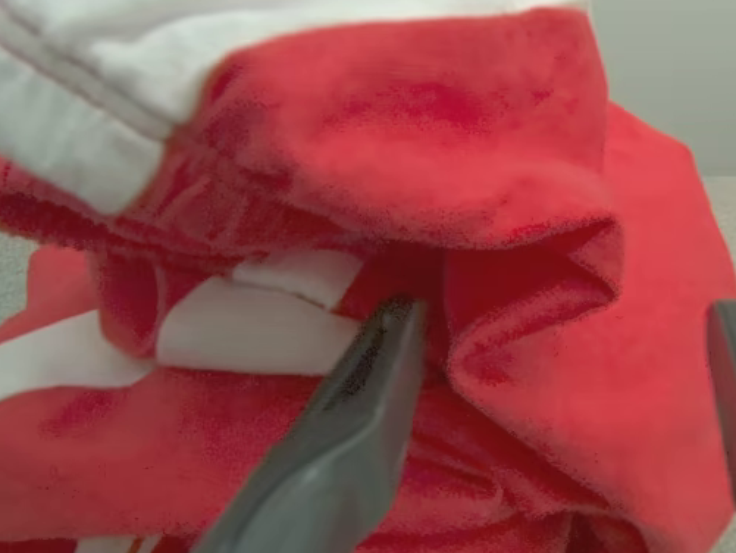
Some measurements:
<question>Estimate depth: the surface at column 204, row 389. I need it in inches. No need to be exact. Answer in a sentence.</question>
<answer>I'd say 5 inches.</answer>
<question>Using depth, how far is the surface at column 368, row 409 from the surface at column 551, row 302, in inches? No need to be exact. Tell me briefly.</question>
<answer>~1 inch</answer>
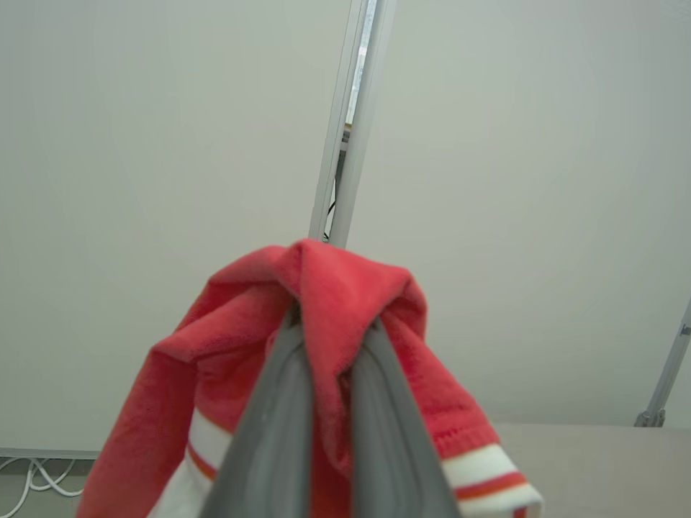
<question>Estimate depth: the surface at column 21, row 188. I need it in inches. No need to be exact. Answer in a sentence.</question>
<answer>I'd say 21 inches.</answer>
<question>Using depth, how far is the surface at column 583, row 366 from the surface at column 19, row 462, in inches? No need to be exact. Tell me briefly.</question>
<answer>~53 inches</answer>
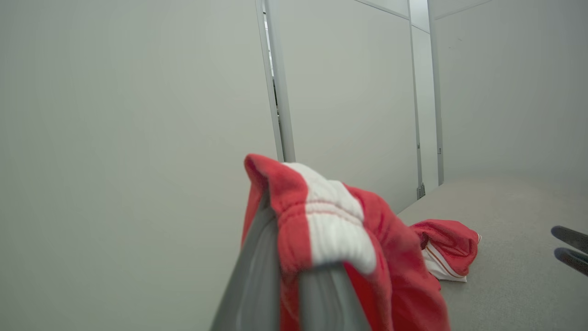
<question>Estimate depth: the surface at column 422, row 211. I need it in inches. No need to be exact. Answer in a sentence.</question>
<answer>I'd say 30 inches.</answer>
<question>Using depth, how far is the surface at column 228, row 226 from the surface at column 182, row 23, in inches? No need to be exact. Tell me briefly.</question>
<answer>~22 inches</answer>
